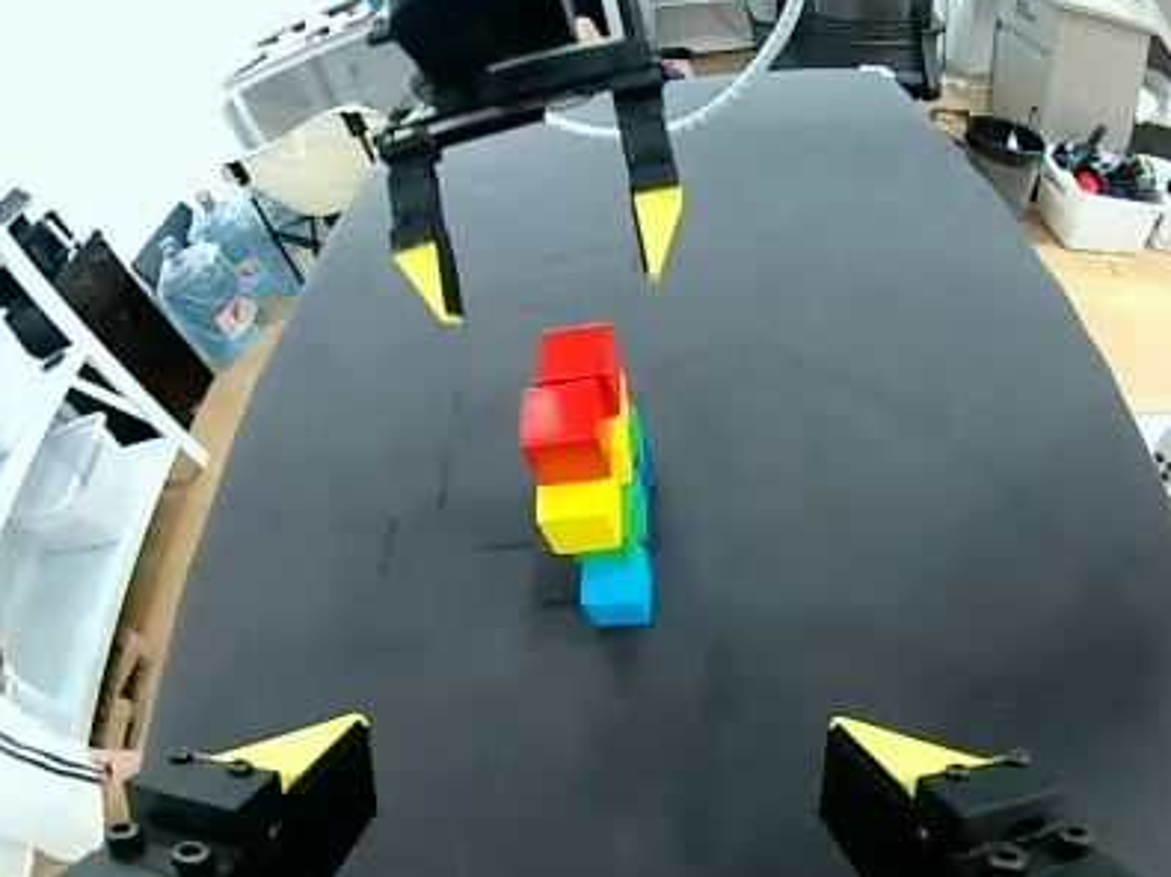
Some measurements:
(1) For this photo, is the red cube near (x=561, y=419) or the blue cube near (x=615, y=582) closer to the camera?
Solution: the red cube
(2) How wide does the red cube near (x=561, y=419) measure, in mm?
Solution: 33 mm
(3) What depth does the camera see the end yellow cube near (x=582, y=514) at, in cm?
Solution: 25.0 cm
